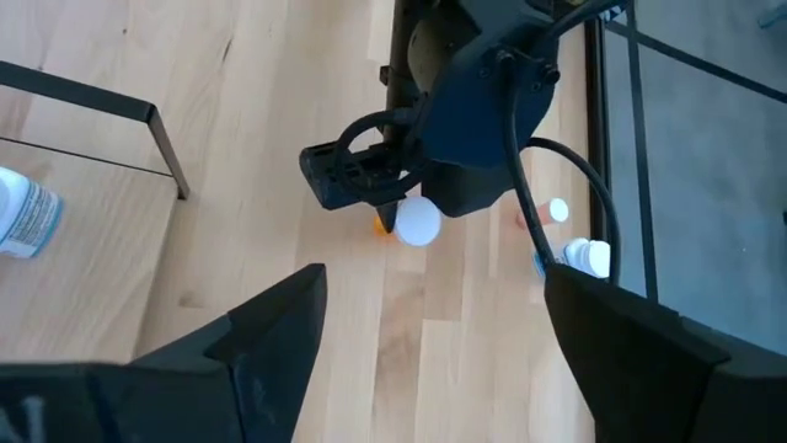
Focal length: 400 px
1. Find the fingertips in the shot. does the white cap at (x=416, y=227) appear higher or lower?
In the shot, the white cap at (x=416, y=227) appears higher than the fingertips.
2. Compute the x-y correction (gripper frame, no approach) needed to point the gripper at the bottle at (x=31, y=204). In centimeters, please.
To line the gripper up with the bottle at (x=31, y=204) in its own frame, it should move 23.6 centimeters to the left and 2.3 centimeters down.
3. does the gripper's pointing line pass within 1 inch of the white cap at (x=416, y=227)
No
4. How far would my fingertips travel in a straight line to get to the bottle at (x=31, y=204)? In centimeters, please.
Distance from the claw tips to the bottle at (x=31, y=204) is estimated at 27.4 centimeters.
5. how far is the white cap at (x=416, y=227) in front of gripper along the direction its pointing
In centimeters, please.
Projected onto the approach axis, the distance from the fingertips to the white cap at (x=416, y=227) comes to 24.4 centimeters.
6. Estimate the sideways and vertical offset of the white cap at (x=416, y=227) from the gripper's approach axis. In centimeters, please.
To center the white cap at (x=416, y=227) on the tool axis, the gripper moves 1.2 centimeters to the right and 7.9 centimeters down.
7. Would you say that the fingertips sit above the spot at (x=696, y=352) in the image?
Yes.
